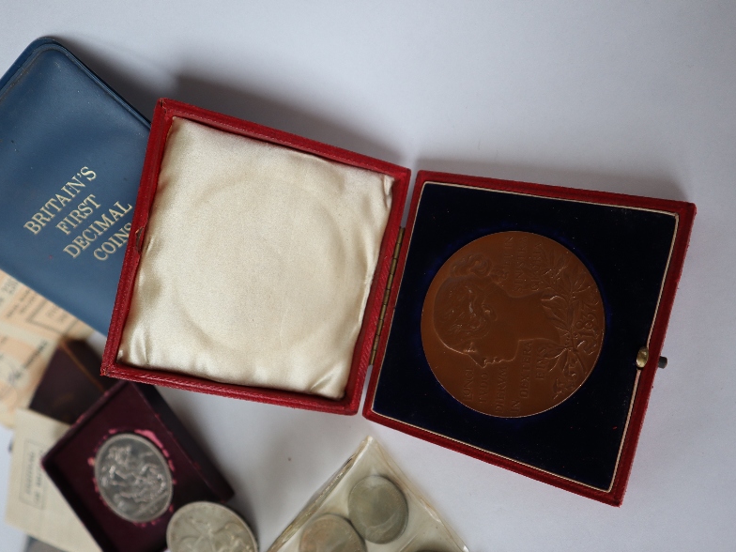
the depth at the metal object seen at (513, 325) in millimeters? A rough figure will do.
233
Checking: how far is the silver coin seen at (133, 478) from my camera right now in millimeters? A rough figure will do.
296
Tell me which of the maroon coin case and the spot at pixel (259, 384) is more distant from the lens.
maroon coin case
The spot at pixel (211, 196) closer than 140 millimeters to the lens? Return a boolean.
false
